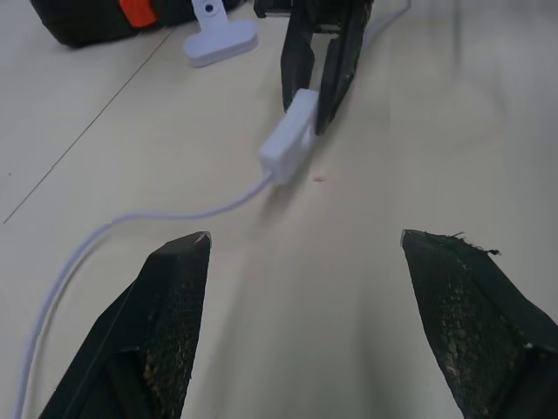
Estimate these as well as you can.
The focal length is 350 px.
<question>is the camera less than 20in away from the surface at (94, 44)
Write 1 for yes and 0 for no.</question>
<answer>1</answer>
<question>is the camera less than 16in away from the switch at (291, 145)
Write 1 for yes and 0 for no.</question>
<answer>1</answer>
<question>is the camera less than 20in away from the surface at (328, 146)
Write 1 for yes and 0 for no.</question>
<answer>1</answer>
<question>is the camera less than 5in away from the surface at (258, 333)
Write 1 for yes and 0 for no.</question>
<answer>0</answer>
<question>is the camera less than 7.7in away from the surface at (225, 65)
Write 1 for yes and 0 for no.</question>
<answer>0</answer>
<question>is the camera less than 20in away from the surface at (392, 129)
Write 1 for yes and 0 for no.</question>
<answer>1</answer>
